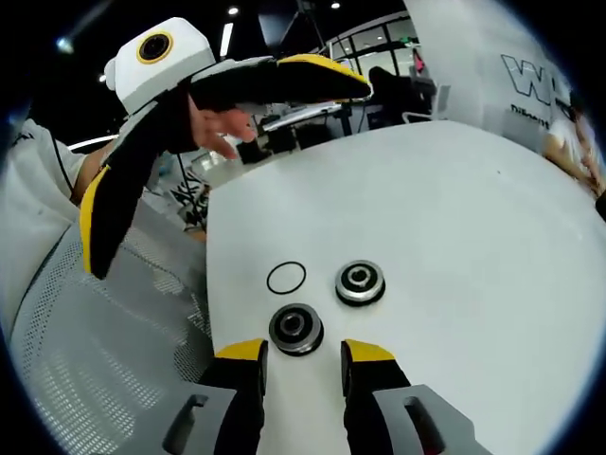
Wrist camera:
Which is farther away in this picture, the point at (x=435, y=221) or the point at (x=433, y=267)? The point at (x=435, y=221).
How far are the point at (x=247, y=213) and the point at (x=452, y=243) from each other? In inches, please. ~12 inches.
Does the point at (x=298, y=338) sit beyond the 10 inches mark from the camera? No.
